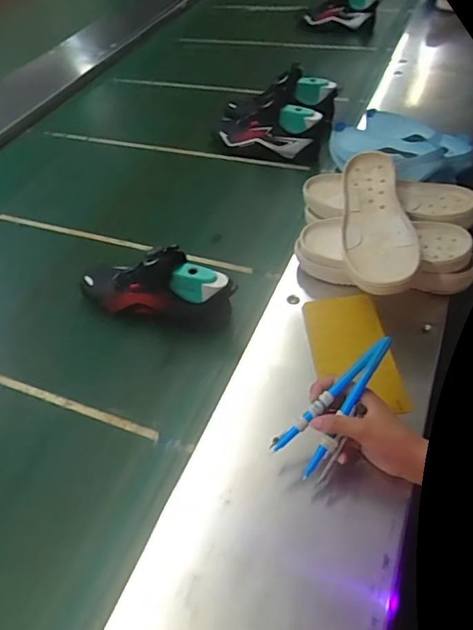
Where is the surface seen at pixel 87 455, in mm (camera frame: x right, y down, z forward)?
(-187, 176, 610)

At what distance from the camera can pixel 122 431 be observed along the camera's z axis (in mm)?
612

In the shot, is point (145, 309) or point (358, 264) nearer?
point (358, 264)

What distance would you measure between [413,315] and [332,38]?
96.7cm

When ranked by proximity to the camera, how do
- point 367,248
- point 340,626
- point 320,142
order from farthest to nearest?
1. point 320,142
2. point 367,248
3. point 340,626

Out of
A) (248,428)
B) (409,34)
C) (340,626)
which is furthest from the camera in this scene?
(409,34)

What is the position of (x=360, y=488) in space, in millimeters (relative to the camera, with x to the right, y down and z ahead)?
(133, 186, 523)

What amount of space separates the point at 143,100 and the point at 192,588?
1194 mm

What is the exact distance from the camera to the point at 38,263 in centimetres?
83.7

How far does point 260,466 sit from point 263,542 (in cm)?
8.4

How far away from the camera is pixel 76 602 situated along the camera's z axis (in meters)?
0.51

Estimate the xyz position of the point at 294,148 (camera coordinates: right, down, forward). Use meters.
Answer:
(0.115, -0.329, 0.961)

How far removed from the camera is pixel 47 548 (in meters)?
0.55

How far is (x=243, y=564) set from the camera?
0.47 meters

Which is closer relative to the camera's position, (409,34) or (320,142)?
(320,142)

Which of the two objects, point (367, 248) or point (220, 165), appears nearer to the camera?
point (367, 248)

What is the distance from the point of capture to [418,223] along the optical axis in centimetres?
67.2

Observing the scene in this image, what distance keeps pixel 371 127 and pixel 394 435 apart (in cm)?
64.7

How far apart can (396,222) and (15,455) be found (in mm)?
588

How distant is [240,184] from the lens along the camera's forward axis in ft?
3.29

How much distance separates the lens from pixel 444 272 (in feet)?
2.09

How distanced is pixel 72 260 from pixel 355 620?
0.67m

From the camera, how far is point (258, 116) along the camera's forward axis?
970 mm
